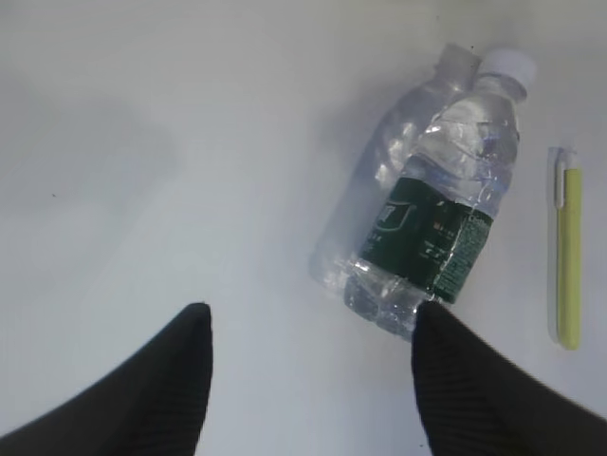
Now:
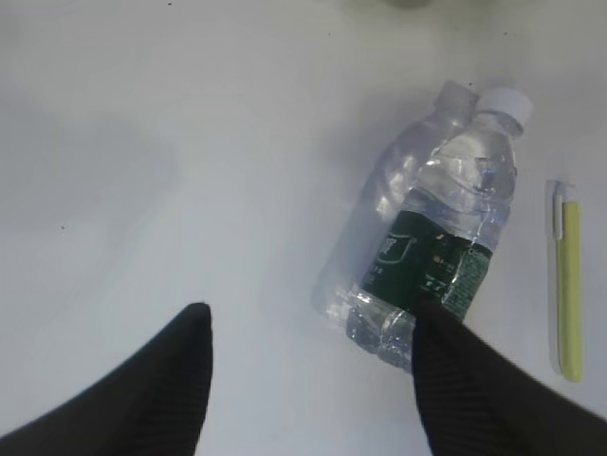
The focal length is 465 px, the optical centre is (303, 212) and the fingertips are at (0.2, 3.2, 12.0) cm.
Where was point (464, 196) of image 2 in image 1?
[465, 162]
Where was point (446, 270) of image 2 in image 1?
[445, 237]
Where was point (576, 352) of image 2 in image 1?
[574, 321]
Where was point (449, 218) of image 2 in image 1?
[449, 185]
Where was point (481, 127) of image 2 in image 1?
[483, 91]
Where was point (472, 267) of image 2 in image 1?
[472, 234]
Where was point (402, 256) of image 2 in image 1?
[401, 223]
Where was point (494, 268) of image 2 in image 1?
[494, 235]
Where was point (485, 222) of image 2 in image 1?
[486, 189]
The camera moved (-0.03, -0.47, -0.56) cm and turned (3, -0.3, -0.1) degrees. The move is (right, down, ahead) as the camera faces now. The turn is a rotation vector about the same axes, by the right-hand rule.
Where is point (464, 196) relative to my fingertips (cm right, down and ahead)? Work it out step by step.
Match in image 1: (465, 162)
Lens distortion: small
Without the rotation = (465, 162) rotated by (-3, 0.3, 0.1) degrees = (467, 187)
Disparity in y = 187 - 196 = -9 px, too small to triangulate
Depth ~ 26.3 cm
Right of the camera = (x - centre x) * depth / focal length = (464 - 303) * 26.3 / 465 = 9.1 cm
Down from the camera = (y - centre y) * depth / focal length = (196 - 212) * 26.3 / 465 = -0.9 cm
Offset = (right, down, depth) - fingertips = (9.1, -0.9, 26.3) - (0.2, 3.2, 12.0) = (8.9, -4.1, 14.3) cm
Between the fingers? no
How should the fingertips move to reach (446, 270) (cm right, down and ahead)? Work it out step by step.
Match in image 1: (445, 237)
Lens distortion: small
Without the rotation = (445, 237) rotated by (-3, 0.3, 0.1) degrees = (448, 262)
Disparity in y = 262 - 270 = -8 px, too small to triangulate
Depth ~ 25.4 cm
Right of the camera = (x - centre x) * depth / focal length = (446 - 303) * 25.4 / 465 = 7.8 cm
Down from the camera = (y - centre y) * depth / focal length = (270 - 212) * 25.4 / 465 = 3.2 cm
Offset = (right, down, depth) - fingertips = (7.8, 3.2, 25.4) - (0.2, 3.2, 12.0) = (7.6, 0.0, 13.4) cm
Between the fingers? no
